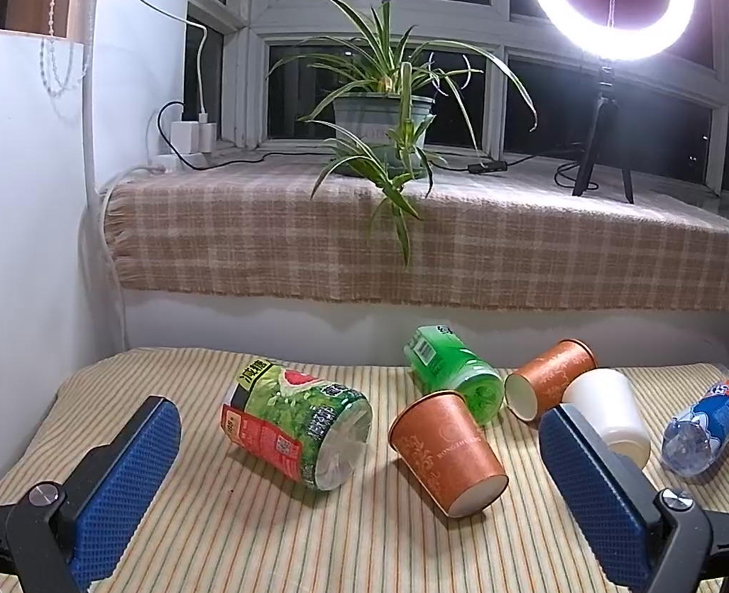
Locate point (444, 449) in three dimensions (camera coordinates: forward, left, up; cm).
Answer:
(29.9, -5.8, -11.1)

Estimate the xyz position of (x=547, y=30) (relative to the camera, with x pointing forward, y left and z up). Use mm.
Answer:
(1020, -540, 766)

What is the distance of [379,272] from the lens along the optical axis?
0.511 meters

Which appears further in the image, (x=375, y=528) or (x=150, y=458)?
(x=375, y=528)

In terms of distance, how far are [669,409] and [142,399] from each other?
595mm

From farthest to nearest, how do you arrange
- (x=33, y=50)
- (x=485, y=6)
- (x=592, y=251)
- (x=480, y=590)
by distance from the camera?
(x=485, y=6)
(x=592, y=251)
(x=33, y=50)
(x=480, y=590)

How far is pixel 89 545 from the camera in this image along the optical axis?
5.9cm

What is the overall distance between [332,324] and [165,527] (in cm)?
32.4

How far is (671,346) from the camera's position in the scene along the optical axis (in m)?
0.546

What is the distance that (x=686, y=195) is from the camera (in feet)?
3.898

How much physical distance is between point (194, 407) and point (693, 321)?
69.1 cm

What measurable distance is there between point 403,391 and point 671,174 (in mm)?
1377

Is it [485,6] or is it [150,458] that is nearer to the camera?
[150,458]

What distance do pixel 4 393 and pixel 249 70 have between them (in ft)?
3.402

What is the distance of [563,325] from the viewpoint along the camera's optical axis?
0.534 metres

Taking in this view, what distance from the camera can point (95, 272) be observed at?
504mm

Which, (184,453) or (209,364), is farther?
(209,364)

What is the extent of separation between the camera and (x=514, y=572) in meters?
0.248

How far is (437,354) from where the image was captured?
42.5cm

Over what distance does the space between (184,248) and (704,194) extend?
1628 millimetres

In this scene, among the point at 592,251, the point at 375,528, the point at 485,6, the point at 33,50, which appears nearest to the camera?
the point at 375,528

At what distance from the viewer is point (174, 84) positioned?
66.2cm

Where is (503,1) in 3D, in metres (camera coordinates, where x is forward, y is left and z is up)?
(0.993, -0.404, 0.837)
